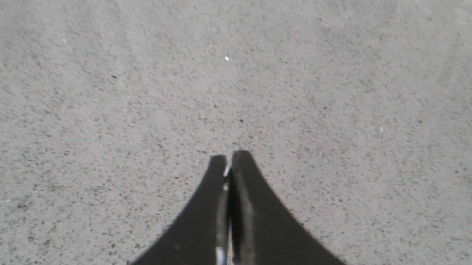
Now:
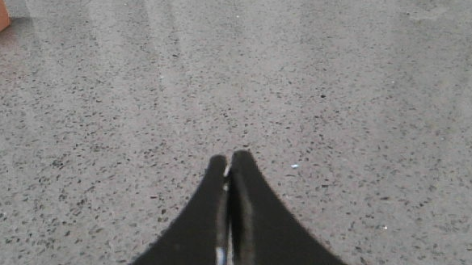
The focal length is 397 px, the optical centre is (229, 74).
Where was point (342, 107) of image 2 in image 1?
[255, 133]
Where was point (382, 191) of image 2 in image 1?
hidden
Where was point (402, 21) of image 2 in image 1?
[315, 28]
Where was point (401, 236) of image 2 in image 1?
hidden
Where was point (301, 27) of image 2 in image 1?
[228, 38]
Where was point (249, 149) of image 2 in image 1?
[179, 181]
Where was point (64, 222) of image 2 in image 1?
[35, 263]
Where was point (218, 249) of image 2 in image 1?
on the gripper
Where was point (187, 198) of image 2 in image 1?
[131, 233]
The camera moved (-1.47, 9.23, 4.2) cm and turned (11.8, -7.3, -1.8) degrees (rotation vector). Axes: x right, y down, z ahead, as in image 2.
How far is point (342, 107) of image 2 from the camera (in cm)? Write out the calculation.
In image 1: (255, 133)
Lens distortion: small
With the camera's turn undone = (255, 133) rotated by (-11.8, 7.3, 1.8) degrees = (306, 224)
Shift in y = 224 - 107 = 117 px
Pixels from centre = 224 - 74 = 150 px
Depth = (focal length * move down - pixels from centre * move ahead) / shift = (397 * 9.23 - 150 * 4.2) / 117 = (3664.31 - 630) / 117 = 3034.31 / 117 = 25.9 cm
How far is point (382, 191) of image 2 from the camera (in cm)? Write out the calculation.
In image 1: hidden, so can't triangulate
Depth by eye: about 19.8 cm
